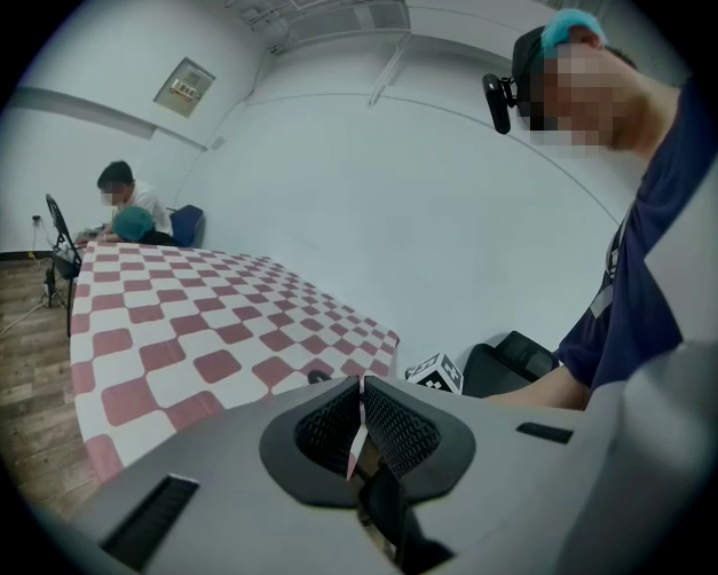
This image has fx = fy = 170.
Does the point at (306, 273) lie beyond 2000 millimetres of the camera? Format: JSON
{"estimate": false}
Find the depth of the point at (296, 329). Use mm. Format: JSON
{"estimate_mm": 529}
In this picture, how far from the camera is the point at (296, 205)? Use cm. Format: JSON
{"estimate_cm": 104.7}
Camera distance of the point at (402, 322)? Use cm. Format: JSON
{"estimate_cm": 89.2}
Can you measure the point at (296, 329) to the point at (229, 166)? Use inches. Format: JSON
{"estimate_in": 73.6}
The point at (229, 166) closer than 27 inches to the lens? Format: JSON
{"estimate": false}
